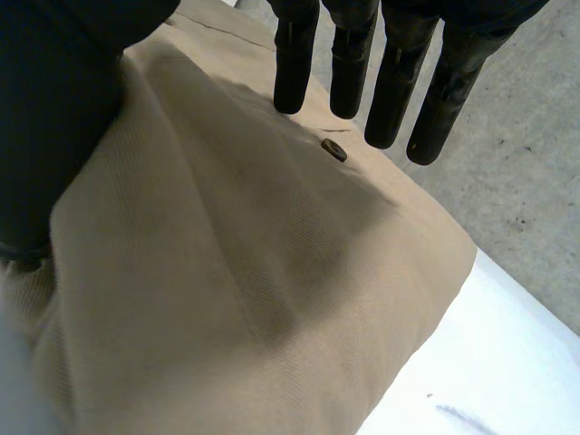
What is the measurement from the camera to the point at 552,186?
55.3 centimetres

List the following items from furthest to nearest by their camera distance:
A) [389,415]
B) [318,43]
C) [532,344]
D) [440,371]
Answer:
[318,43], [532,344], [440,371], [389,415]

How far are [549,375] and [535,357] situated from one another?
1.7 centimetres

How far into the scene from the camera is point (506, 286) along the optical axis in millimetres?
476

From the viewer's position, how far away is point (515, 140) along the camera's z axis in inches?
22.70

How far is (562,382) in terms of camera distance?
0.30 m

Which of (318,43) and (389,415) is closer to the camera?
(389,415)

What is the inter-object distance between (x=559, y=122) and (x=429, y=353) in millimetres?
537

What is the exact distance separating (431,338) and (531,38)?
0.58m

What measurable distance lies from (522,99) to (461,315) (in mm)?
468

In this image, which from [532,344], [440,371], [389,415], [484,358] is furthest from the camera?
[532,344]

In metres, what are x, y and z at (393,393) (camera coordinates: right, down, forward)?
(0.045, 0.076, 0.149)

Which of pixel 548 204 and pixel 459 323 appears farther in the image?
pixel 548 204

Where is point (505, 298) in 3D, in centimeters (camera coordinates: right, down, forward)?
(25.3, 9.8, 41.1)

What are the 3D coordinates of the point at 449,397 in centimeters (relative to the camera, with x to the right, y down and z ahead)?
(7.9, 8.9, 17.3)

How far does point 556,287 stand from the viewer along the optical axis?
0.56 metres

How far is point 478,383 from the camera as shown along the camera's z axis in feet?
0.66

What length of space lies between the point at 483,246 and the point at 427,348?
484mm

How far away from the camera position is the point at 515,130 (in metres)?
0.58

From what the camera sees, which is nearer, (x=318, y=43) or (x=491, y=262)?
(x=491, y=262)

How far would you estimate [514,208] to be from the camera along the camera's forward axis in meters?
0.58

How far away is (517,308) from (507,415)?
0.26 metres

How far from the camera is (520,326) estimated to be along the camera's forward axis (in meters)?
0.35
